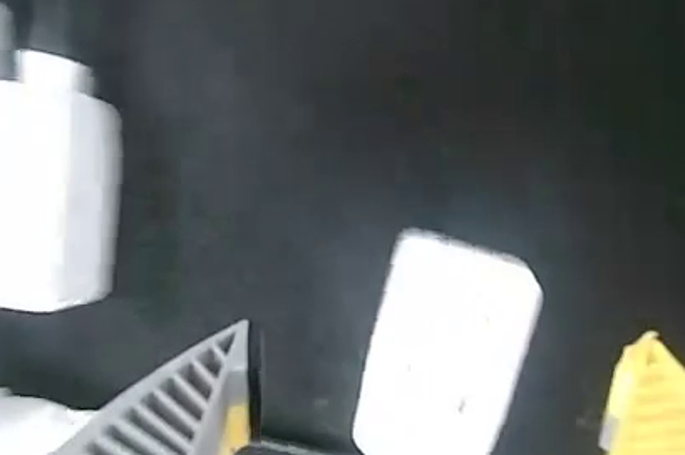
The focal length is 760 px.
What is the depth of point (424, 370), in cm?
17.9
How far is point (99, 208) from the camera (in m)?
0.180
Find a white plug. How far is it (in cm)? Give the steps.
Location: (449, 322)
Edges: (367, 351), (513, 394)
Size in the image = √((513 - 367)² + (394 - 351)²) = 152 px
True size ≈ 3.5 cm
Depth = focal length · true size / size in the image = 760 · 3.5 / 152 = 17.5 cm
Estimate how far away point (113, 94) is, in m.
0.185
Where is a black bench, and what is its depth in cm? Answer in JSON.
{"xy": [533, 37], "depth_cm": 17.0}
